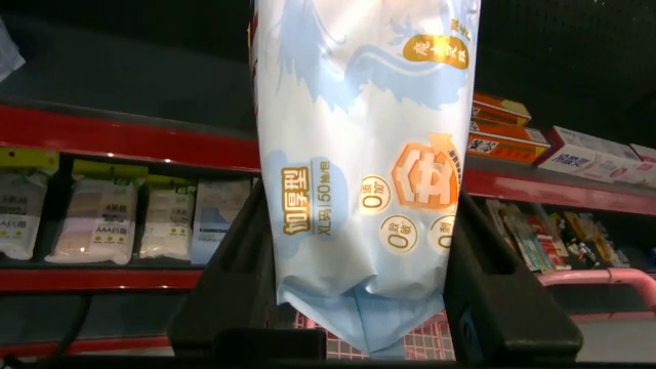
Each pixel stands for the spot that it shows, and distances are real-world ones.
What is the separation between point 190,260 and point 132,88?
1.379 feet

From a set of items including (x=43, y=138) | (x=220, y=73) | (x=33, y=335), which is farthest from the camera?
(x=33, y=335)

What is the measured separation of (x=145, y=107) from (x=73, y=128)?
0.068m

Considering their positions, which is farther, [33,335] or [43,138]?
[33,335]

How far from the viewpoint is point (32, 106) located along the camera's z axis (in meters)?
0.312

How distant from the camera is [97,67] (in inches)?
14.42

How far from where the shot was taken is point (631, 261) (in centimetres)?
109.8

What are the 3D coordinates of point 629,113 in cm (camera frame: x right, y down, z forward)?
(74.1, -17.6, 79.7)

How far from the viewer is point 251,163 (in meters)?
0.385

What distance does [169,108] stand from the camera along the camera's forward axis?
36.6 centimetres

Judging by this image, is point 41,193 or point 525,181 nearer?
point 525,181

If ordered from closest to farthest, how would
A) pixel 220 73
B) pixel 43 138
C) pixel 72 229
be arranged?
pixel 43 138
pixel 220 73
pixel 72 229

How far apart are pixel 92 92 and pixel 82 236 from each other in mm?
398

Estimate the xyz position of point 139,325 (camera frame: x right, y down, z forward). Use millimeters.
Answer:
(-533, 405, 962)

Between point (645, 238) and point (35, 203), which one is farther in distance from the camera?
point (645, 238)

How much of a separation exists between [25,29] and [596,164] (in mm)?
784

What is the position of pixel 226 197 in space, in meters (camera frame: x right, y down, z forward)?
(-0.218, 0.026, 0.743)

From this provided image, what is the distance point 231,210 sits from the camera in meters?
0.726

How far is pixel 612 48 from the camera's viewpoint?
64.9 cm

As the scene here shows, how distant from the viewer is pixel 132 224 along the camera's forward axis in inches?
26.83

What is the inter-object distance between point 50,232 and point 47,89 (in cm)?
43.1

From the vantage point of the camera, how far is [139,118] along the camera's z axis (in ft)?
1.119

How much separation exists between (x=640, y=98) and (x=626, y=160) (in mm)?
417
